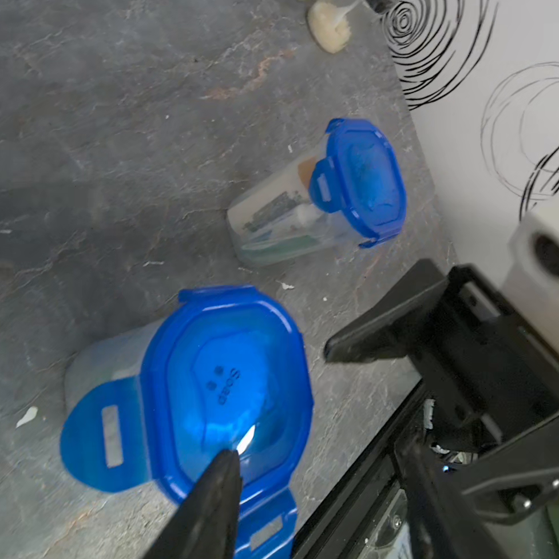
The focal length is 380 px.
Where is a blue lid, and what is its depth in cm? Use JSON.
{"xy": [356, 185], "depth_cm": 26.1}
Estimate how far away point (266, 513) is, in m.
0.15
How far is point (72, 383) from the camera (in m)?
0.23
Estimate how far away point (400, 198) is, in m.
0.30
